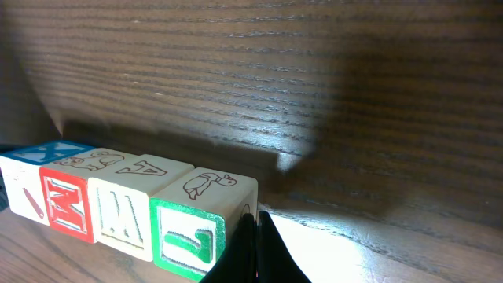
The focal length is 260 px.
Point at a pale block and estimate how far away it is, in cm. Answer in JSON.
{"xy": [121, 191], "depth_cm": 9.1}
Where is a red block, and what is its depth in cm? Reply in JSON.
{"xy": [64, 185], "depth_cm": 10.2}
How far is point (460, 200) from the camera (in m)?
0.080
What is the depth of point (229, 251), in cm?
6.5
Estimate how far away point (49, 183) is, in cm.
10.5
